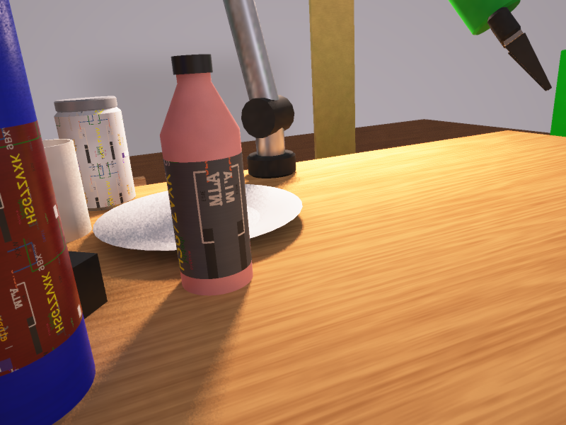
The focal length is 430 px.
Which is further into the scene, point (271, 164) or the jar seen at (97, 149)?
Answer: point (271, 164)
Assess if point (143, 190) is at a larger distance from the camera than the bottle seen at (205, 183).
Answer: yes
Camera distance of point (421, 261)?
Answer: 393 mm
